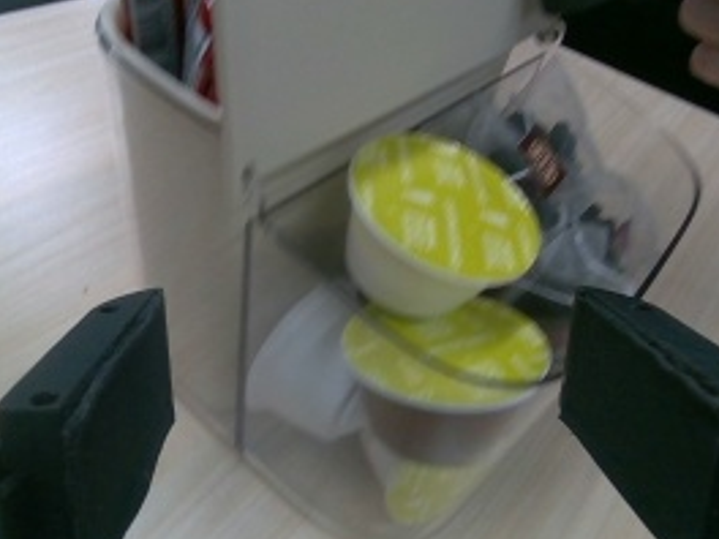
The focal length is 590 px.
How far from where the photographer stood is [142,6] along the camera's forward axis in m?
0.142

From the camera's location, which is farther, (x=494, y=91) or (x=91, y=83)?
(x=91, y=83)

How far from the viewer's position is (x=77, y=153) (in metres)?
0.322

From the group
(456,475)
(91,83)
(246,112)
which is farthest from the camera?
(91,83)

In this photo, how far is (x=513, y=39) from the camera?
20.4cm

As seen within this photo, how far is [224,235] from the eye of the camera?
0.513 feet

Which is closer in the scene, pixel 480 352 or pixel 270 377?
pixel 480 352

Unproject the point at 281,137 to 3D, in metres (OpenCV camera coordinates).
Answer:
(-0.018, -0.030, 0.133)

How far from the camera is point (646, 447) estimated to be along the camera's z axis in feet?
0.266

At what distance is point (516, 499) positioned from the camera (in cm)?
22.9

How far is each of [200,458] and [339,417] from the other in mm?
67

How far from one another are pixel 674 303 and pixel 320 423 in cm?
23.0

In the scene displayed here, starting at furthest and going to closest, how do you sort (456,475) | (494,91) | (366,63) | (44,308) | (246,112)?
(44,308), (494,91), (456,475), (366,63), (246,112)

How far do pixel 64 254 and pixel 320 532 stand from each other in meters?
0.172

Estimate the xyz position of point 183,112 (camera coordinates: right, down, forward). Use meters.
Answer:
(-0.041, -0.036, 0.135)

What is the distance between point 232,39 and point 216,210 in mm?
53

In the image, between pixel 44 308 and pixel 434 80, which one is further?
pixel 44 308

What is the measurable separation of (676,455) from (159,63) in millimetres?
143

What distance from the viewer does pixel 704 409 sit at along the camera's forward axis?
7.1 centimetres

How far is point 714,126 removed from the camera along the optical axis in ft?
1.588

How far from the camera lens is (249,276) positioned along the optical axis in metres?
0.163

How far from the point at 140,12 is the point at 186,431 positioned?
0.482ft

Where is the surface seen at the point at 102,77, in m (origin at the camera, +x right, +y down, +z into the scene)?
(-0.170, -0.127, 0.381)
